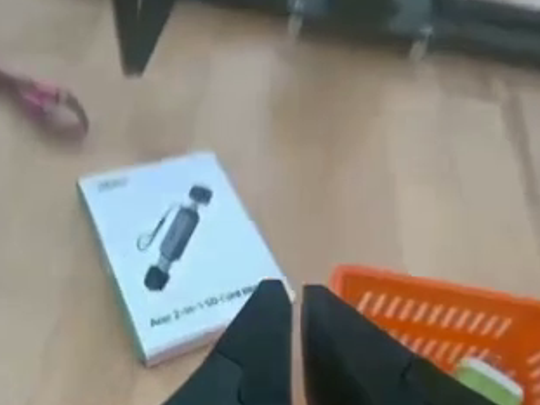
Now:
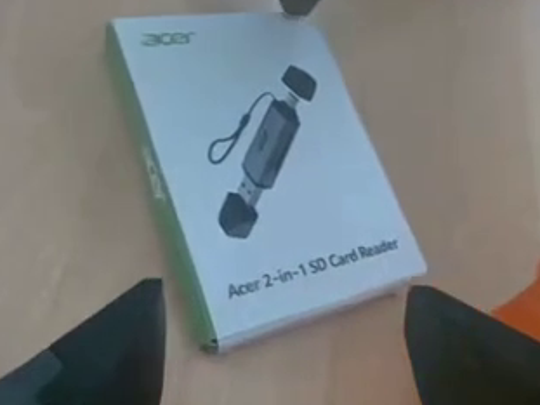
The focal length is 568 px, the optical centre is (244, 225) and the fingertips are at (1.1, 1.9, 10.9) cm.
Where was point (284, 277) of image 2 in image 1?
[188, 311]
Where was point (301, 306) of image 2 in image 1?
[199, 327]
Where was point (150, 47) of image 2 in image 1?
[103, 191]
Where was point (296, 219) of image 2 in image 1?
[196, 276]
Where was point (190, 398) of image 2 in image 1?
[136, 398]
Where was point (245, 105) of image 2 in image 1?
[162, 212]
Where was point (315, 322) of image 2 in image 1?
[211, 336]
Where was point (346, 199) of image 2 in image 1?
[232, 258]
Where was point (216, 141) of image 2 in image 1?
[142, 237]
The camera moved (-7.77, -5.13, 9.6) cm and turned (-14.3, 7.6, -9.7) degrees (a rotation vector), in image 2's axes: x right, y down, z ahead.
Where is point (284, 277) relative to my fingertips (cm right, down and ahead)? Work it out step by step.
In image 1: (188, 311)
Lens distortion: small
Without the rotation = (188, 311) rotated by (14.3, -7.6, 9.7) degrees = (109, 152)
Disparity in x = 109 − 284 = -175 px
Pixels from centre = 109 − 244 = -135 px
Depth = (focal length × move right − pixels from centre × move ahead) / disparity = (568 × (-7.77) − (-135) × 9.6) / (-175) = (-4413.36 − (-1296)) / (-175) = -3117.36 / (-175) = 17.8 cm
Right of the camera = (x − centre x) × depth / focal length = (284 − 244) × 17.8 / 568 = 1.3 cm
Down from the camera = (y − centre y) × depth / focal length = (277 − 225) × 17.8 / 568 = 1.6 cm
Offset = (right, down, depth) − fingertips = (1.3, 1.6, 17.8) − (1.1, 1.9, 10.9) = (0.2, -0.3, 6.9) cm
Is that point where the fingertips would close? no
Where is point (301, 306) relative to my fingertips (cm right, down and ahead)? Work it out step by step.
In image 1: (199, 327)
Lens distortion: small
Without the rotation = (199, 327) rotated by (14.3, -7.6, 9.7) degrees = (118, 170)
Disparity in x = 118 − 301 = -183 px
Pixels from centre = 118 − 244 = -126 px
Depth = (focal length × move right − pixels from centre × move ahead) / disparity = (568 × (-7.77) − (-126) × 9.6) / (-183) = (-4413.36 − (-1209.6)) / (-183) = -3203.76 / (-183) = 17.5 cm
Right of the camera = (x − centre x) × depth / focal length = (301 − 244) × 17.5 / 568 = 1.8 cm
Down from the camera = (y − centre y) × depth / focal length = (306 − 225) × 17.5 / 568 = 2.5 cm
Offset = (right, down, depth) − fingertips = (1.8, 2.5, 17.5) − (1.1, 1.9, 10.9) = (0.7, 0.6, 6.6) cm
Is that point where the fingertips would close? no
